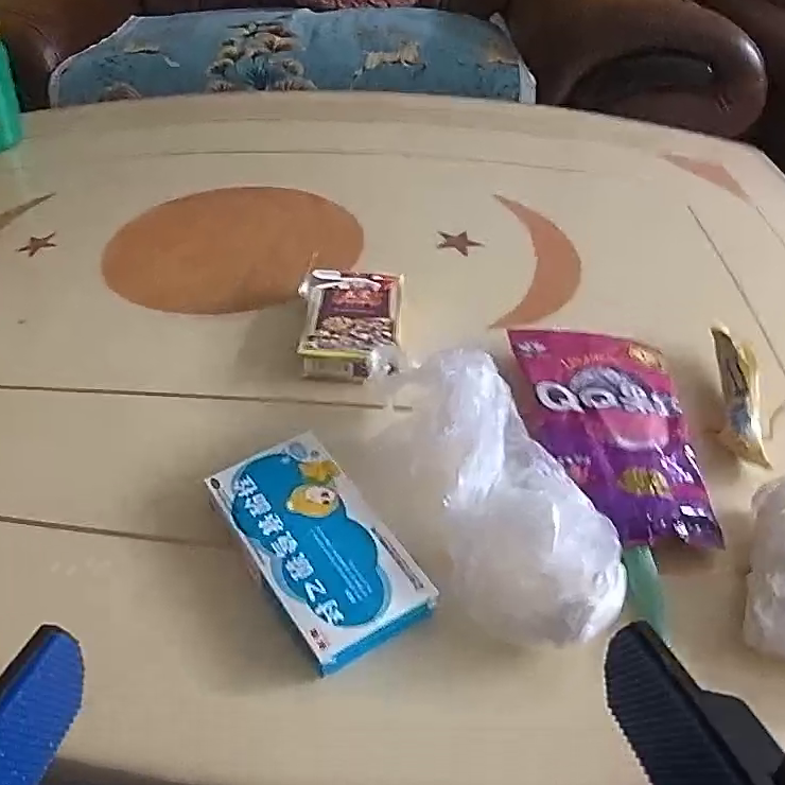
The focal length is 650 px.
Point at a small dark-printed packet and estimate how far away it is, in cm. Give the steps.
Pixel: (350, 320)
Endpoints: (304, 323), (400, 329)
Apparent size = sqrt((400 - 304)**2 + (329 - 323)**2) = 96 px
Physical size ~ 5.9 cm
Depth = focal length * physical size / apparent size = 650 * 5.9 / 96 = 39.9 cm
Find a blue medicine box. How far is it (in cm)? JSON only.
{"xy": [320, 551], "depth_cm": 28.5}
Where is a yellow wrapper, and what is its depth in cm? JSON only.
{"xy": [737, 395], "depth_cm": 34.6}
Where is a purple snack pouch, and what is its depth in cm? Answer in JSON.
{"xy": [615, 432], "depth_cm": 32.6}
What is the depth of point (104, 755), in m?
0.243
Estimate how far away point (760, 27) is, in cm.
105.9
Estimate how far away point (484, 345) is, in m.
0.411
